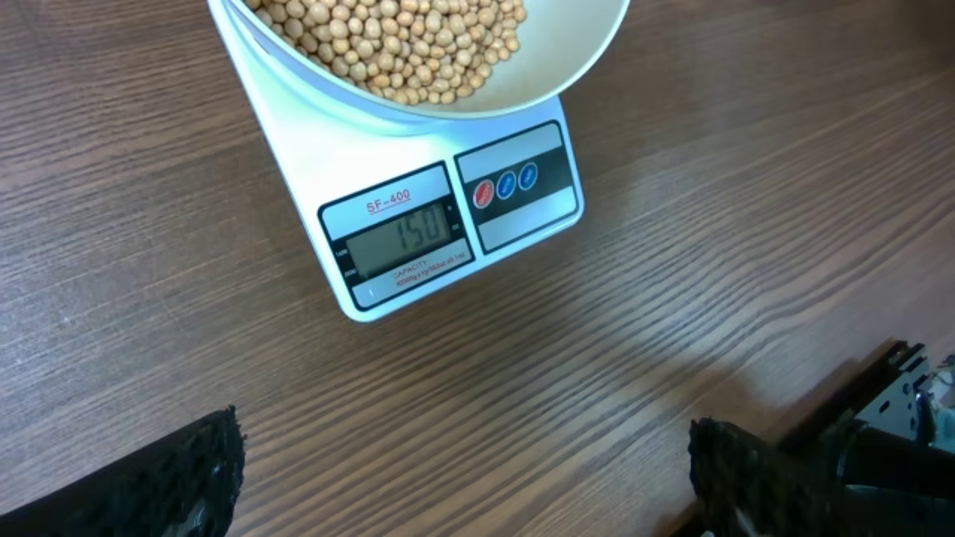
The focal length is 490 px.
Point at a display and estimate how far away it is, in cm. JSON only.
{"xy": [390, 245], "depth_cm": 23.9}
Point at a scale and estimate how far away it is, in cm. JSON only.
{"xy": [429, 194], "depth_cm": 24.3}
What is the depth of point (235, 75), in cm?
22.2
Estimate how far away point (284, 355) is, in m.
0.238
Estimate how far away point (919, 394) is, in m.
0.435
